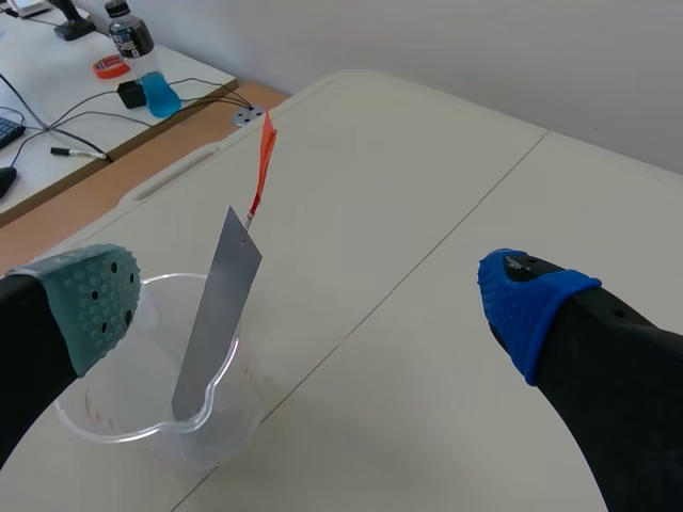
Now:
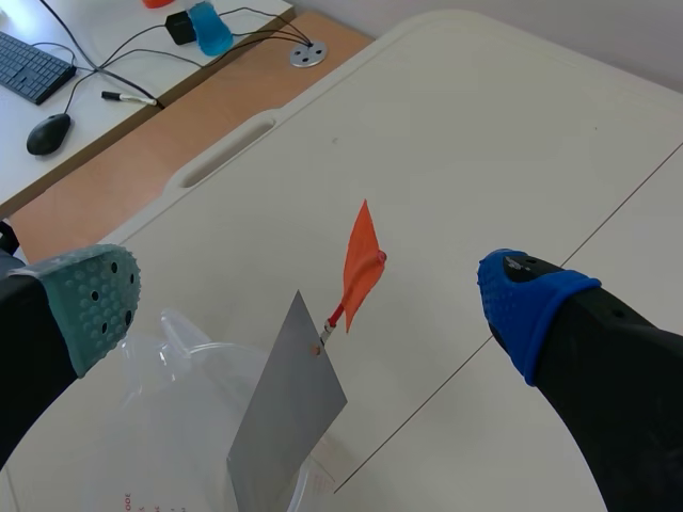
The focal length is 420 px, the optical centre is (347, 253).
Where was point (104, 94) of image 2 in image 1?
[52, 150]
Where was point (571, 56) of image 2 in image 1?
[451, 97]
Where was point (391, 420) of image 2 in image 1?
[315, 358]
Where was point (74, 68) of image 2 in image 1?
[23, 128]
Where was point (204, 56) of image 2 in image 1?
[153, 117]
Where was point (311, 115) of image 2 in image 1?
[249, 143]
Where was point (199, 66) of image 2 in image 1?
[148, 126]
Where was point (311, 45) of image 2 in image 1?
[252, 108]
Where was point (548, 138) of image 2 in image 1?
[435, 152]
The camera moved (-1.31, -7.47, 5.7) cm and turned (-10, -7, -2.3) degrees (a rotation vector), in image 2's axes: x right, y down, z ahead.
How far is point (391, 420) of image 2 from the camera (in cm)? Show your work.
In image 1: (315, 358)
Lens distortion: small
Corrected for the turn = (315, 358) rotated by (10, 7, 2.3) degrees = (364, 282)
Shift in y = 282 - 420 = -138 px
Pixels from centre = 282 - 253 = 29 px
Depth = (focal length × move down - pixels from centre × move ahead) / shift = (420 × (-7.47) - 29 × 5.7) / (-138) = (-3137.4 - 165.3) / (-138) = -3302.7 / (-138) = 23.9 cm
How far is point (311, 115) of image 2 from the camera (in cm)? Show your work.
In image 1: (249, 143)
Lens distortion: small
Corrected for the turn = (249, 143) rotated by (10, 7, 2.3) degrees = (304, 60)
Shift in y = 60 - 115 = -55 px
Pixels from centre = 60 - 253 = -193 px
Depth = (focal length × move down - pixels from centre × move ahead) / shift = (420 × (-7.47) - (-193) × 5.7) / (-55) = (-3137.4 - (-1100.1)) / (-55) = -2037.3 / (-55) = 37.0 cm
